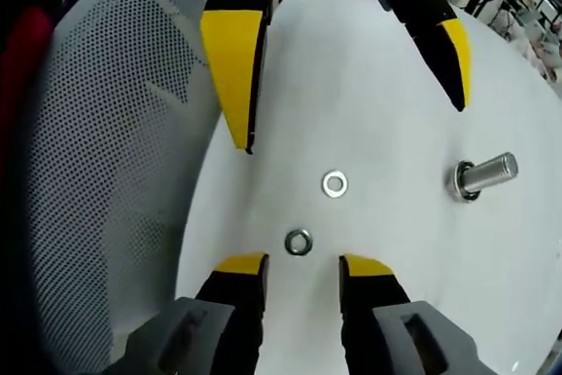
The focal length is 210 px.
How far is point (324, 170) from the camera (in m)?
0.151
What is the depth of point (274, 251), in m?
0.137
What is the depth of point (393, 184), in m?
0.146
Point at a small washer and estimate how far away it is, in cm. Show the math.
Location: (333, 175)
Edges: (334, 170), (334, 198)
Size in pixels = 198 - 170 = 28 px
Physical size ≈ 2.0 cm
Depth = focal length * physical size / size in pixels = 210 * 2.0 / 28 = 15.0 cm
